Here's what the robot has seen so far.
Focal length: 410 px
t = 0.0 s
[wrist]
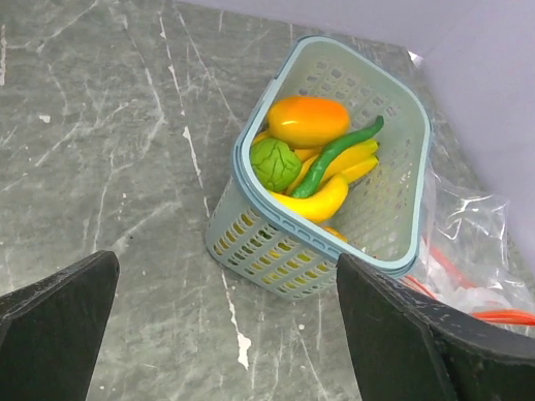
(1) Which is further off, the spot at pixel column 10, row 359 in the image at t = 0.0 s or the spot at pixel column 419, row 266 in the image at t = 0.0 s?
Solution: The spot at pixel column 419, row 266 in the image at t = 0.0 s
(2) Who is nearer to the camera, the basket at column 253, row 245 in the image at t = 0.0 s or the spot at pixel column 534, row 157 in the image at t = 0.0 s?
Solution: The basket at column 253, row 245 in the image at t = 0.0 s
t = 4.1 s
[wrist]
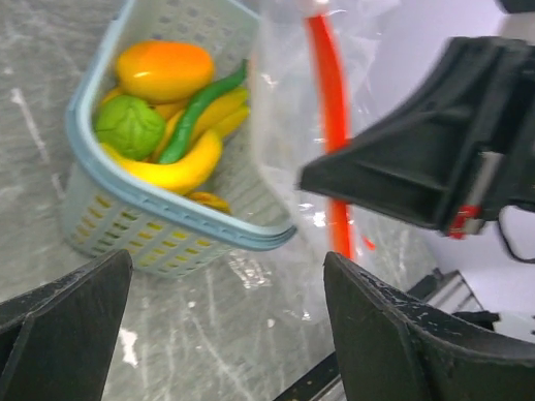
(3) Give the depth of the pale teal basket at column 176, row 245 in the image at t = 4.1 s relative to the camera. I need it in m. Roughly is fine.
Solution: 0.34 meters
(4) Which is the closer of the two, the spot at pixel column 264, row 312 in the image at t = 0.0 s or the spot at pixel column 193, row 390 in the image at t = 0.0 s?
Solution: The spot at pixel column 193, row 390 in the image at t = 0.0 s
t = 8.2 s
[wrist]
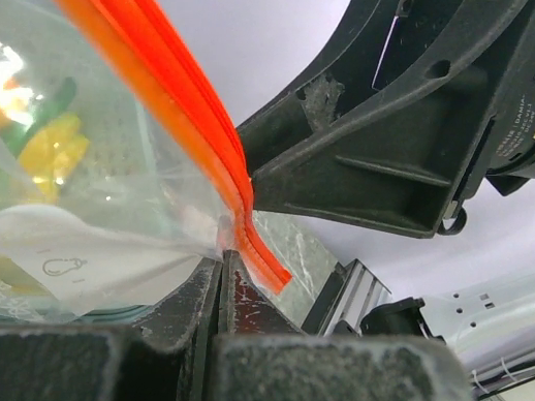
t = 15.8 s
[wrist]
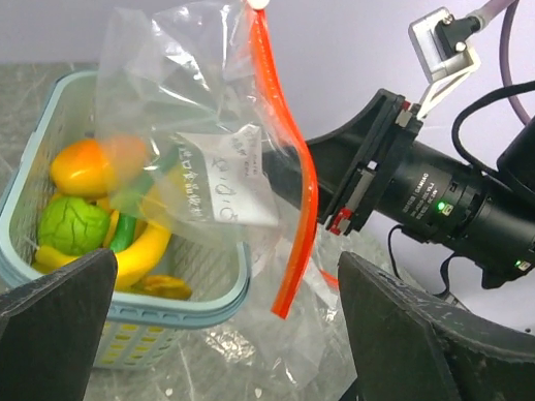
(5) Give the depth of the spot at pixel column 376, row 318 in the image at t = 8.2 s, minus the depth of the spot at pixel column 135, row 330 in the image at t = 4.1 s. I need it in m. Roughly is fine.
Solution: 0.07 meters
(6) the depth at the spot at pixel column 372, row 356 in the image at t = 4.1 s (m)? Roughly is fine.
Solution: 0.10 meters
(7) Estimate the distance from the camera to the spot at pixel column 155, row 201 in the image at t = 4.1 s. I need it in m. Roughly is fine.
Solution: 0.27 meters
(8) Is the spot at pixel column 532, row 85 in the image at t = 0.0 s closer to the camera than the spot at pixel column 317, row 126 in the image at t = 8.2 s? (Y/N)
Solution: N
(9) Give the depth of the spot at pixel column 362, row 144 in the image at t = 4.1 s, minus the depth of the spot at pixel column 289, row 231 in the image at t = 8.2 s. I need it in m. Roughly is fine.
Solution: -0.47 meters
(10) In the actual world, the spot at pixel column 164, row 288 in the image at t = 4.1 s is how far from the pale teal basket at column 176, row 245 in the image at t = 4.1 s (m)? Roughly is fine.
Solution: 0.11 meters
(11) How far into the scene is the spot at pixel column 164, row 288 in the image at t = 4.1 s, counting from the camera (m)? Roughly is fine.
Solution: 0.43 meters
